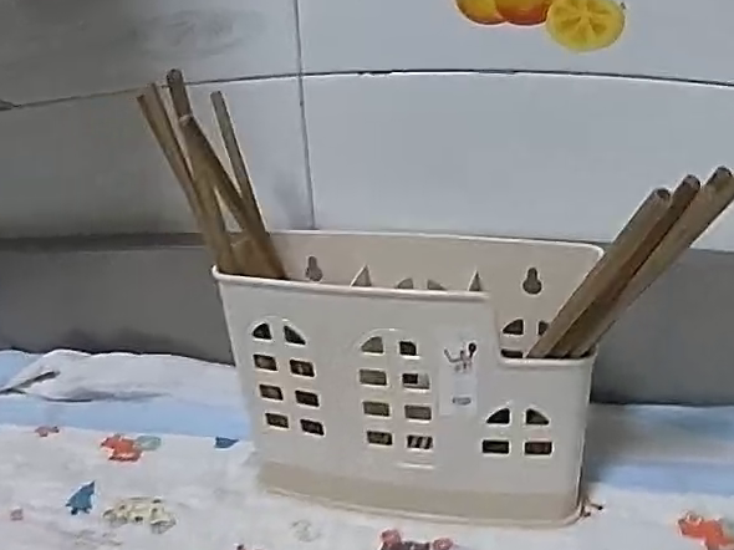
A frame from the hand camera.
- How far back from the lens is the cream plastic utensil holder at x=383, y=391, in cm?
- about 38.9 centimeters
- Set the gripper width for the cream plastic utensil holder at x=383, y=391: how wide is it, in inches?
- about 7.4 inches
